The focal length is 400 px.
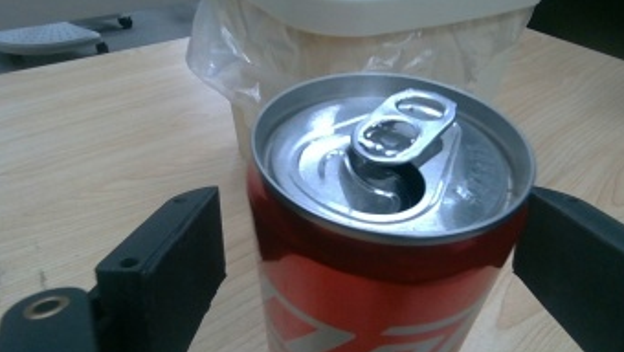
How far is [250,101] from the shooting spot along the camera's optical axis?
20.2 centimetres

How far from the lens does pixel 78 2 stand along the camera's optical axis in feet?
4.324

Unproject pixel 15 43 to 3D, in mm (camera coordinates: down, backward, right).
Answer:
(-559, -1736, -1246)

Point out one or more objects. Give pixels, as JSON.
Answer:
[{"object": "can", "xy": [390, 242]}]

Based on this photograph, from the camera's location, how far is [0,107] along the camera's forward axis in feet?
1.231

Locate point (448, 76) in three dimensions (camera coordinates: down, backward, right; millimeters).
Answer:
(-50, -198, 69)

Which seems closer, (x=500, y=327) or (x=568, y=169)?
(x=500, y=327)

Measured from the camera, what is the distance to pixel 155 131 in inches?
13.86

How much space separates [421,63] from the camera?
7.26 inches

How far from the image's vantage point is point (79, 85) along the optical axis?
40.9cm

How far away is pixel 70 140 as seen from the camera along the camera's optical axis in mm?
339

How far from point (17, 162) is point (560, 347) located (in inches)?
15.39

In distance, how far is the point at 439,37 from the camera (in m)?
0.182

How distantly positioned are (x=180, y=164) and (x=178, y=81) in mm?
143

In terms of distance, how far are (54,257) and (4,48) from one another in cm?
196.4

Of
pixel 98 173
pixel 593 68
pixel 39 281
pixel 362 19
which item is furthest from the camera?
pixel 593 68

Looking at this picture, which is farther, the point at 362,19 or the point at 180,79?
the point at 180,79

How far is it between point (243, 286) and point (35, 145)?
22.8 cm
